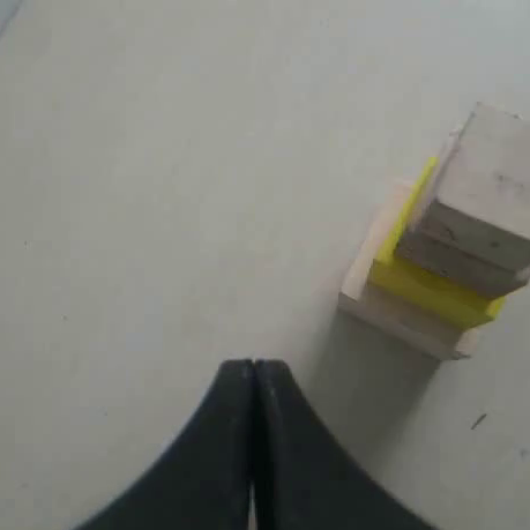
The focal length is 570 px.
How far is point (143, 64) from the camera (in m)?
0.47
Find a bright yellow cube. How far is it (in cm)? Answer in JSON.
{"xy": [452, 300], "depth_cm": 27.0}
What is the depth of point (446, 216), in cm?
19.5
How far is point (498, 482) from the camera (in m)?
0.37
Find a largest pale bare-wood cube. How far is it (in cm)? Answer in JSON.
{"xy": [498, 202], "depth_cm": 18.5}
